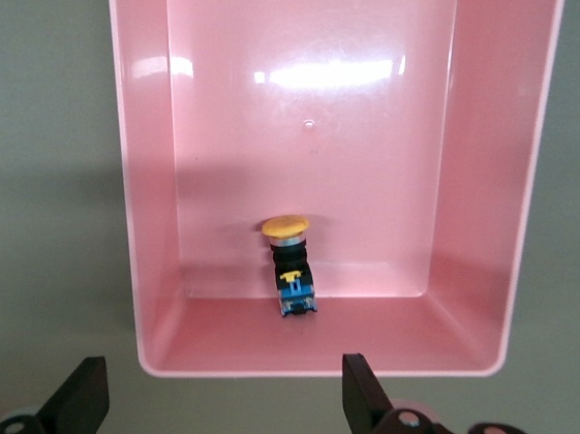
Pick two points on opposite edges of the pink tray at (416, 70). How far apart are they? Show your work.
Physical size ≈ 23.7 cm
Opposite edges: (124, 171), (532, 171)
Size in pixels = 532 - 124 = 408 px
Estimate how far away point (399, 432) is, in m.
0.099
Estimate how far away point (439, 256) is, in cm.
32.3
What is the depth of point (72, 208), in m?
0.341
